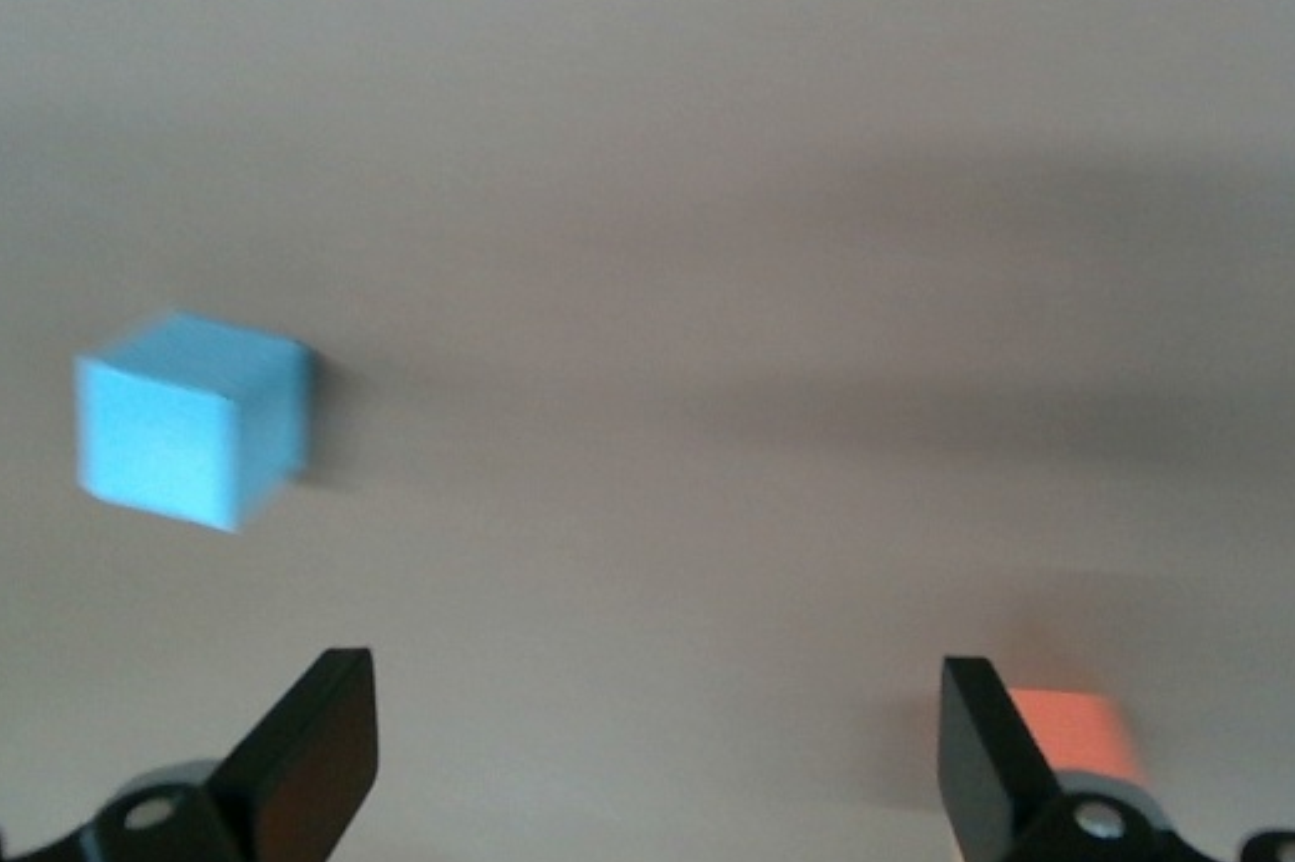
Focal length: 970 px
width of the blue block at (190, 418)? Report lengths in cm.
9.7 cm
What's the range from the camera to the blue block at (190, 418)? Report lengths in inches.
14.7 in
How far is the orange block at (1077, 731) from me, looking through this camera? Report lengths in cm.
42.7 cm
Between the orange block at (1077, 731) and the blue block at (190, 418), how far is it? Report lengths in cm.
39.7 cm
